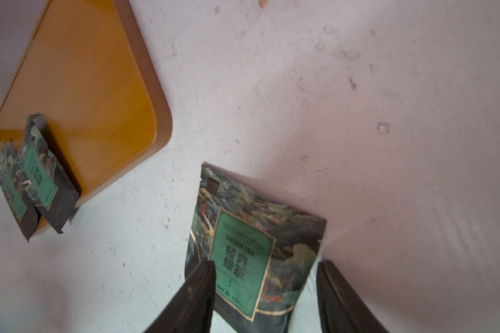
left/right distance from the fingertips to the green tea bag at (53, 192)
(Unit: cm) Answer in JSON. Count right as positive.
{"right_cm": -19.8}
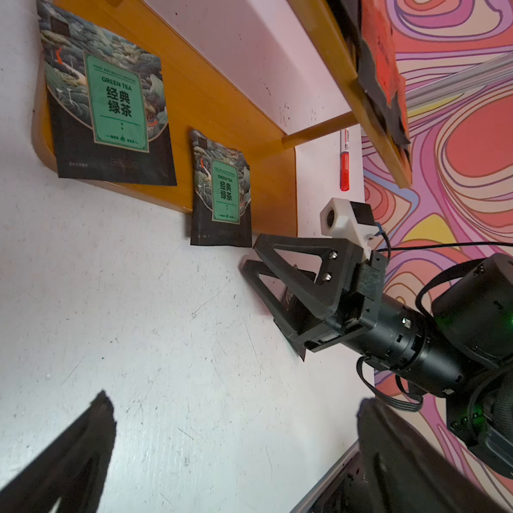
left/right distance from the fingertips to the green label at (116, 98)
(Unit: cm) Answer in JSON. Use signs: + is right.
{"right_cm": -7.5}
